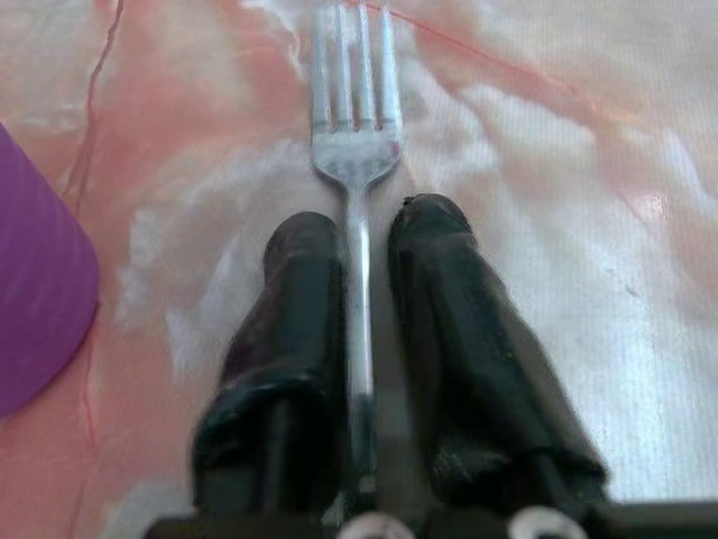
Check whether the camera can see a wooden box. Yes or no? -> No
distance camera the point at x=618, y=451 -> Roughly 3.3 inches
